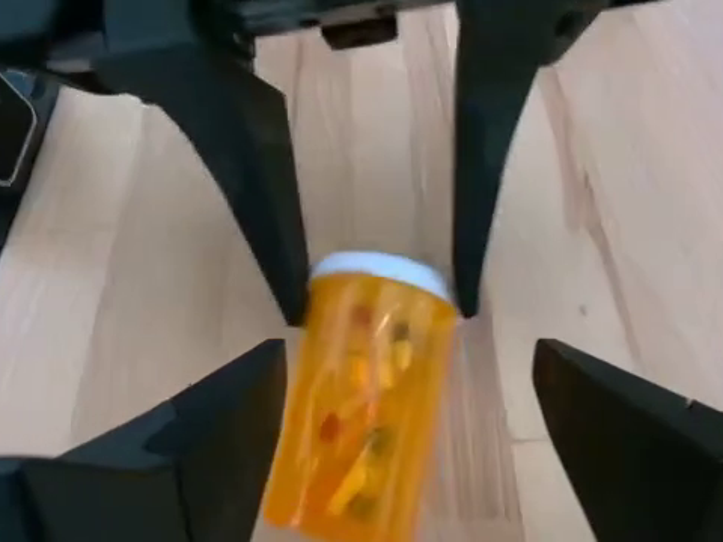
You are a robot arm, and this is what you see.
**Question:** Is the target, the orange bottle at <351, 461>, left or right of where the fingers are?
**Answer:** Going by the photo, left.

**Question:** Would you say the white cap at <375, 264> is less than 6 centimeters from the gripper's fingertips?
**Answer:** Yes.

